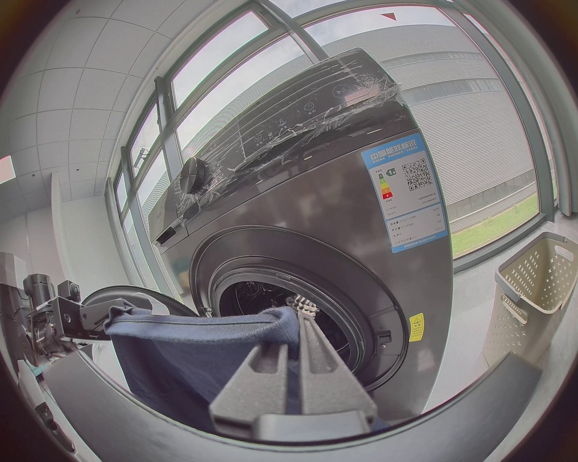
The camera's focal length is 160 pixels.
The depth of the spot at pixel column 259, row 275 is 9.3 inches.
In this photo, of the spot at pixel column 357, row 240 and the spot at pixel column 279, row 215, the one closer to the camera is the spot at pixel column 357, row 240.
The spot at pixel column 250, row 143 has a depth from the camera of 7.2 inches.
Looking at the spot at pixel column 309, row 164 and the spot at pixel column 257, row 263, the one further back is the spot at pixel column 257, row 263.
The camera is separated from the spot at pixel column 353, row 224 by 6.5 inches.
